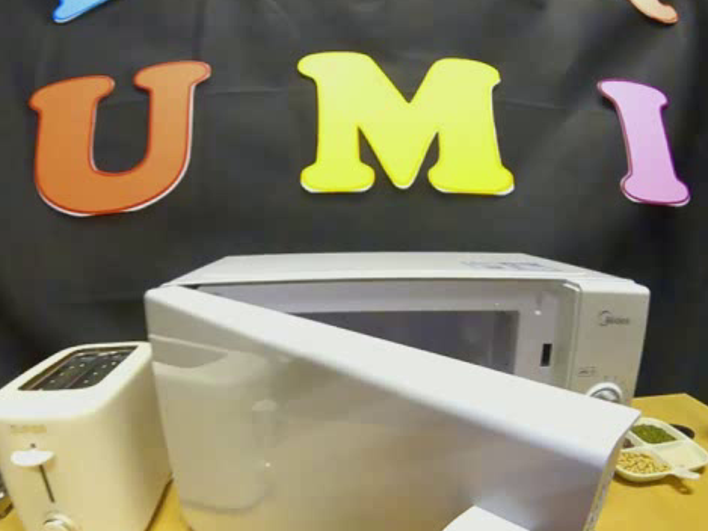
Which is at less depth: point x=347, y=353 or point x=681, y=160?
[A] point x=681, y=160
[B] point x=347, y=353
B
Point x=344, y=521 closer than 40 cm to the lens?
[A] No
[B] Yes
B
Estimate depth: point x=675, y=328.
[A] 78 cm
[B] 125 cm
A
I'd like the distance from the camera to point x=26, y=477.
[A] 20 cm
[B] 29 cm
B
